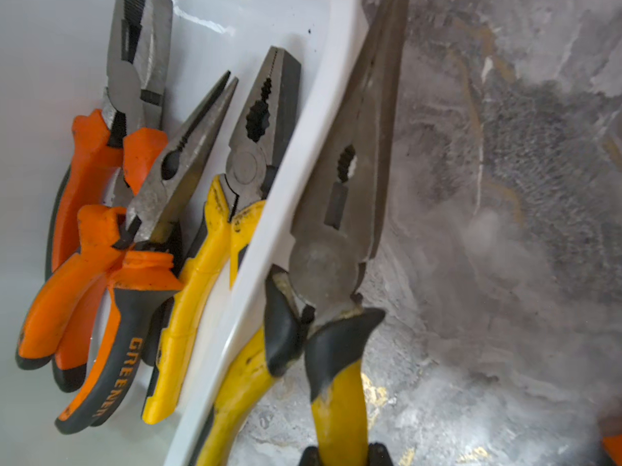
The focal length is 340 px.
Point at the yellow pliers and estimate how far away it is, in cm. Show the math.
Location: (265, 124)
Endpoints: (150, 423), (290, 56)
Apparent size = √((290 − 150)² + (423 − 56)²) = 393 px
Real size ≈ 16.5 cm
Depth = focal length × real size / apparent size = 340 × 16.5 / 393 = 14.3 cm
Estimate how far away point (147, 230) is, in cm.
15.2
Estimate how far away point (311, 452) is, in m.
0.076
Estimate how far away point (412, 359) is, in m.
0.136
